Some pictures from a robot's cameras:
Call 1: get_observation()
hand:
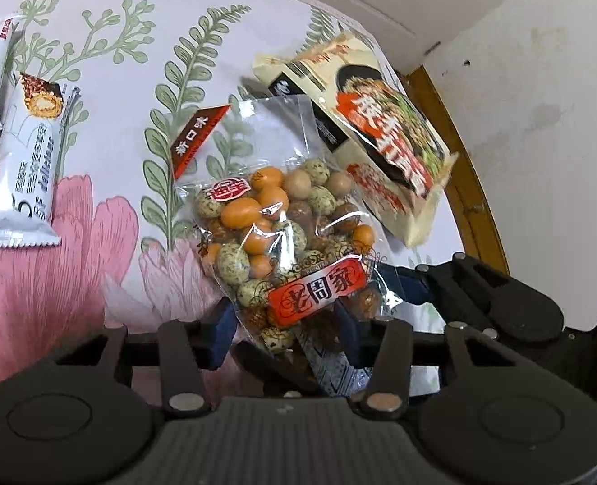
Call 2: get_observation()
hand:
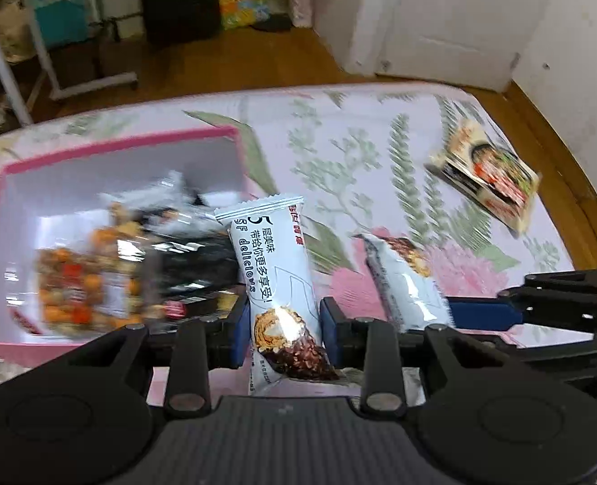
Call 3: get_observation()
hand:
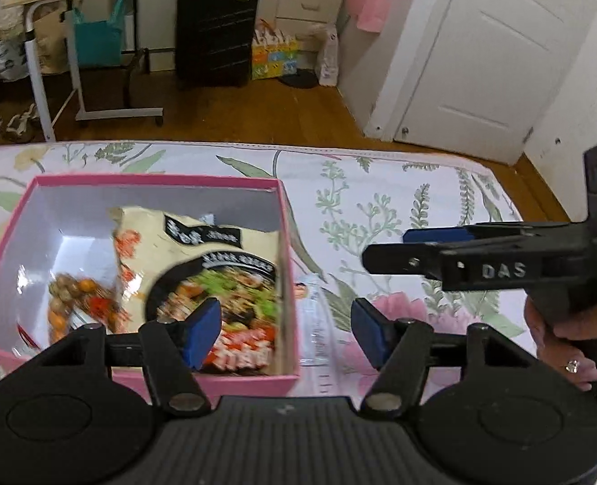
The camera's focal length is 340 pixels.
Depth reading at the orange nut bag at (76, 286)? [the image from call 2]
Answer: Roughly 0.262 m
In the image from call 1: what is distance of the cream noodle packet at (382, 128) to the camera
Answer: Roughly 0.231 m
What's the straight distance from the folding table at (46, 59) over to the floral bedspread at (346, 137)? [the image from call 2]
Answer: Roughly 1.204 m
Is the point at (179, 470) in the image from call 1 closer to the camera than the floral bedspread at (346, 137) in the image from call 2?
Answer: Yes
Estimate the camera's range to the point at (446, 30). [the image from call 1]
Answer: Roughly 1.237 m
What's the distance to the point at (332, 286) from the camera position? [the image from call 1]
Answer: Roughly 0.169 m
